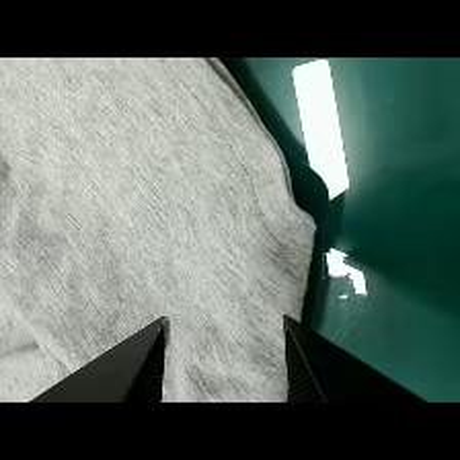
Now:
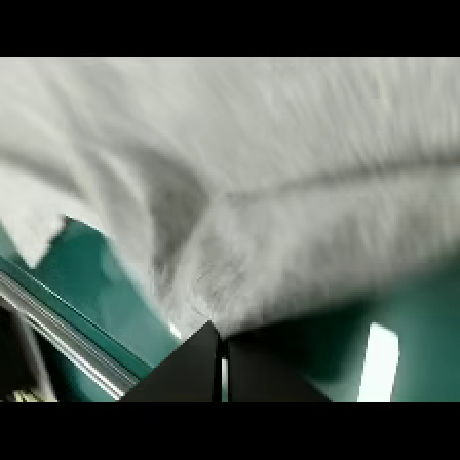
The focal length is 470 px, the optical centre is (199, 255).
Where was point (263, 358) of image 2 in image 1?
on the gripper
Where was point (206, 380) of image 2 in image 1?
on the gripper
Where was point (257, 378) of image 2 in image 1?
on the gripper
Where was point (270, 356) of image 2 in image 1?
on the gripper
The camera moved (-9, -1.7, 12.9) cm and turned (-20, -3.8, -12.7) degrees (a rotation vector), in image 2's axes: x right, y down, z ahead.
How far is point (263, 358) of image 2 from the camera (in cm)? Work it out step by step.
In image 1: it moves with the camera, so can't triangulate
Depth ≈ 13.2 cm
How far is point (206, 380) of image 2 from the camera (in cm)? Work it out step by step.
In image 1: it moves with the camera, so can't triangulate
Depth ≈ 12.5 cm
